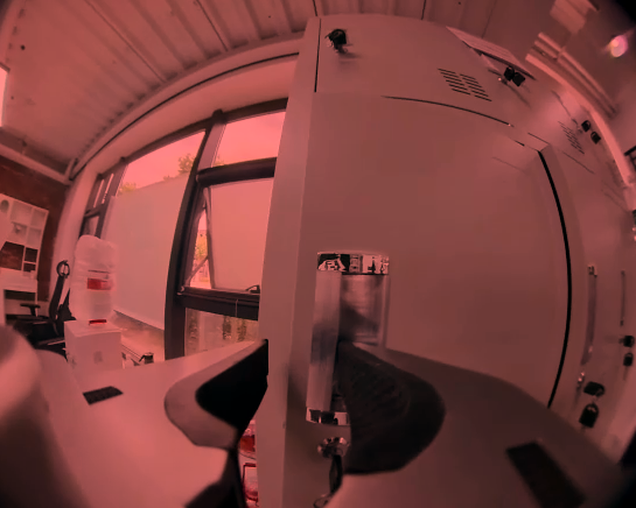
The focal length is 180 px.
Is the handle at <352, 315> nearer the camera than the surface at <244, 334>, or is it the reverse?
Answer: the handle at <352, 315>
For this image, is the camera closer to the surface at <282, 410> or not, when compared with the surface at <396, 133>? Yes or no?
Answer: yes
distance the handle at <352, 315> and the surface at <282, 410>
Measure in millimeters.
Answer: 92 millimeters
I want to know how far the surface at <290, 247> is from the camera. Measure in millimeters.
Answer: 126 millimeters
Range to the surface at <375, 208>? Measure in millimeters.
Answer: 120 millimeters
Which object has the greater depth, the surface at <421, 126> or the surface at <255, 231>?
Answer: the surface at <255, 231>
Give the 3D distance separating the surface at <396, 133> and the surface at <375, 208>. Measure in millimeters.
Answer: 75 millimeters
